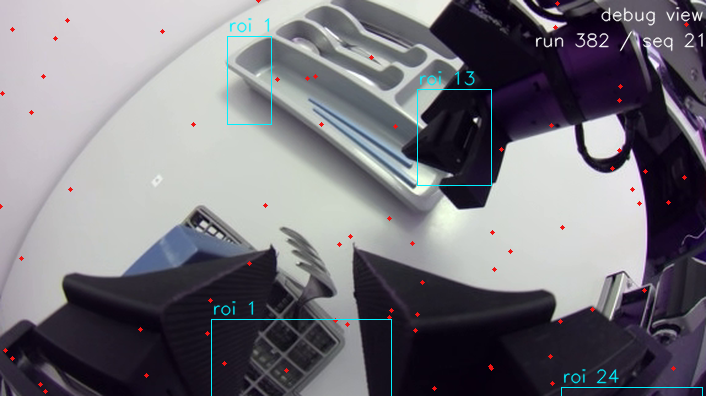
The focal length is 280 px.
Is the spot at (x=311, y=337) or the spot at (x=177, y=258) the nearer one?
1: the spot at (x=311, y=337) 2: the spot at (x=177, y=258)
2

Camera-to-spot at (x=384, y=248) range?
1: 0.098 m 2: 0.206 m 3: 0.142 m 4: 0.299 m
4

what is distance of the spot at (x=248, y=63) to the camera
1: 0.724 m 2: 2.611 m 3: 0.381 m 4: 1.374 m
3

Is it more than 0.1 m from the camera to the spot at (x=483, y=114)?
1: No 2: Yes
2

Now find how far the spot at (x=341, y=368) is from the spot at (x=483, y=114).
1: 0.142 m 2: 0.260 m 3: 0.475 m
2

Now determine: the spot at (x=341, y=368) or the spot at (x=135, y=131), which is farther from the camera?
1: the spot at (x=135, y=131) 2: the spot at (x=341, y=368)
1

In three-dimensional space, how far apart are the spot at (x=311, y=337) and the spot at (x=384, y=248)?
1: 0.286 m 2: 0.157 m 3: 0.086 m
2

